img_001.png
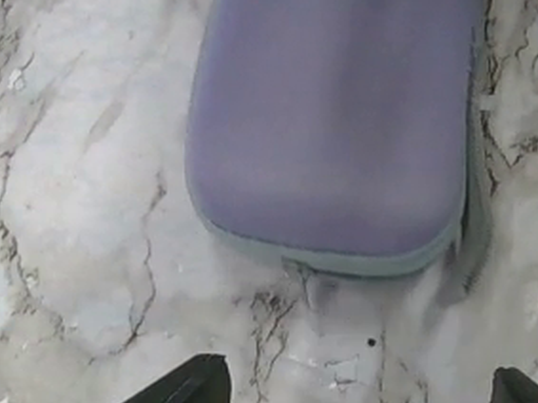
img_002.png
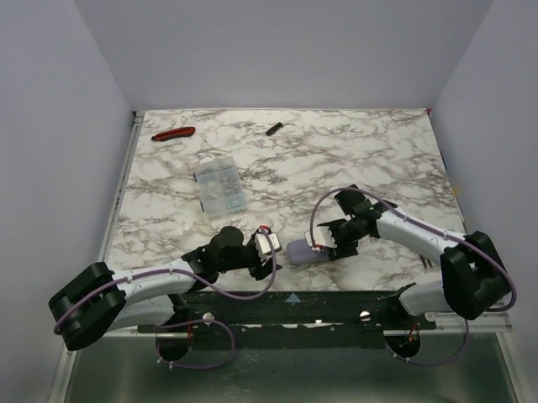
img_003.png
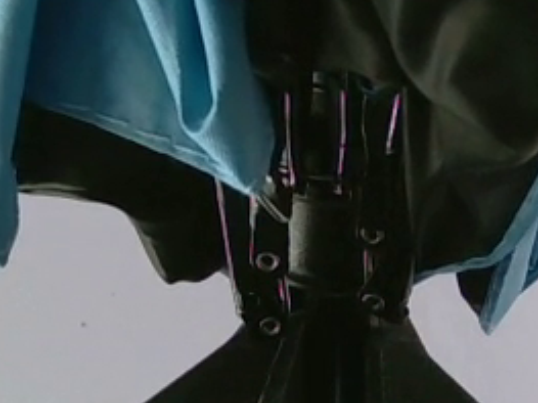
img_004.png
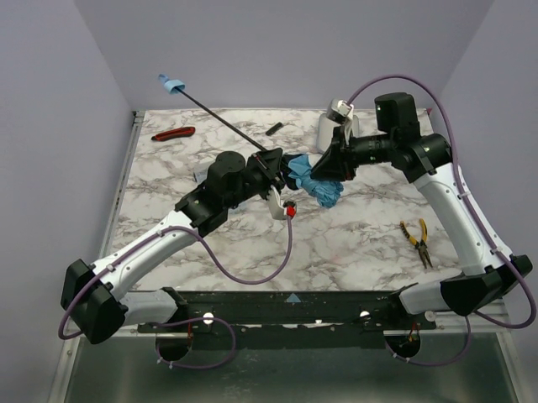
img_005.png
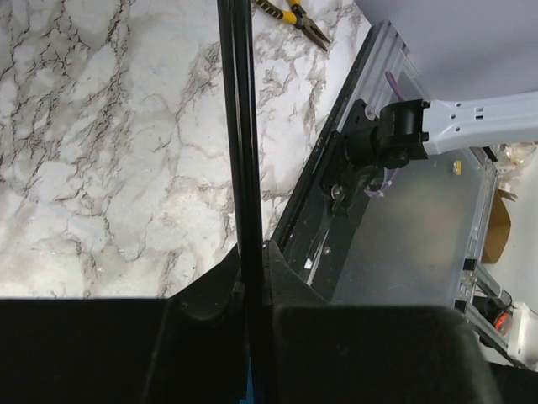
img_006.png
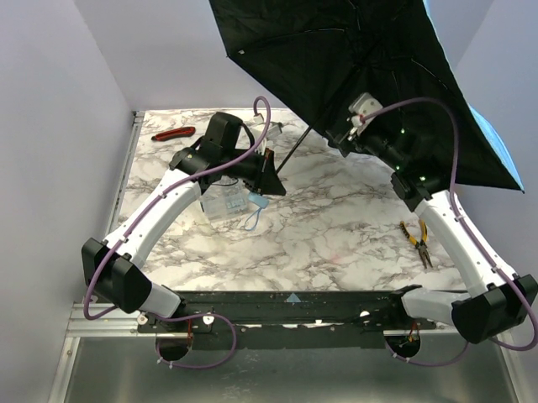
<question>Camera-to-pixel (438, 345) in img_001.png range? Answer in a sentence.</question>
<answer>That's 20 centimeters.</answer>
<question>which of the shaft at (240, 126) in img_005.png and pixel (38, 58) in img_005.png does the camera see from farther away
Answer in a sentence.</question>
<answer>Pixel (38, 58) in img_005.png is further away.</answer>
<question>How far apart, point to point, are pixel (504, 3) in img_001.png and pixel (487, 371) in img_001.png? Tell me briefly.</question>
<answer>Estimated: 12 centimeters.</answer>
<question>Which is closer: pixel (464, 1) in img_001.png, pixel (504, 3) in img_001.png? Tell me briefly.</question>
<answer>pixel (464, 1) in img_001.png</answer>
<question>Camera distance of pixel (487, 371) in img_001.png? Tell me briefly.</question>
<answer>Roughly 20 centimeters.</answer>
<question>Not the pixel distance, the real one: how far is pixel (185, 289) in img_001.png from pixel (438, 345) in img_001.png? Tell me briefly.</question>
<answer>Estimated: 7 centimeters.</answer>
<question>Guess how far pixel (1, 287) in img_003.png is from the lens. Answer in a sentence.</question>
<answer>It's about 58 centimeters away.</answer>
